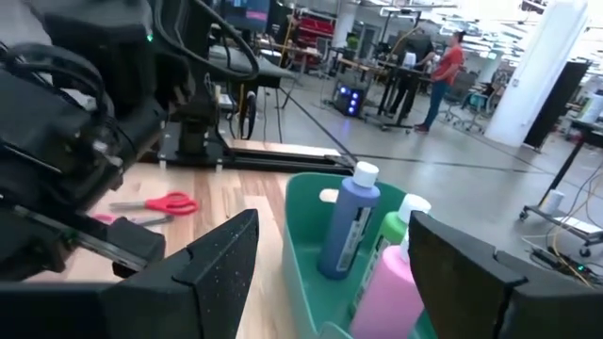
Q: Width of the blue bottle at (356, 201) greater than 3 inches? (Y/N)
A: N
